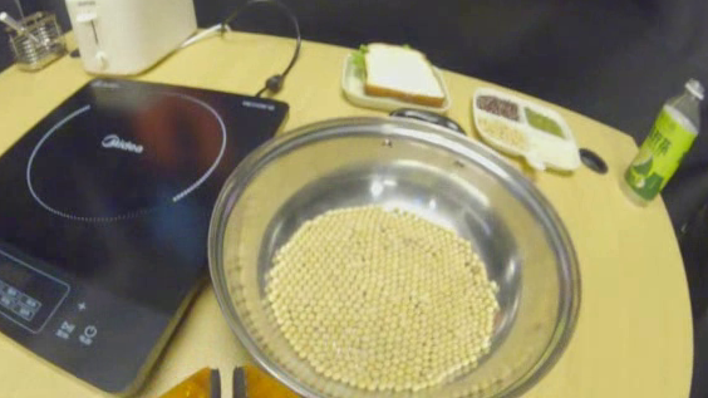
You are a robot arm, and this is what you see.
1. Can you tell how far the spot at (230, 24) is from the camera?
0.724 m
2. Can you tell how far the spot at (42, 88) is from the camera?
0.455 m
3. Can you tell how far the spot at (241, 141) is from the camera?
0.360 m
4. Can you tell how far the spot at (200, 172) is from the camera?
0.319 m
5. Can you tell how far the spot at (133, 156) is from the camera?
0.314 m
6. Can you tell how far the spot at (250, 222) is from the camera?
0.287 m
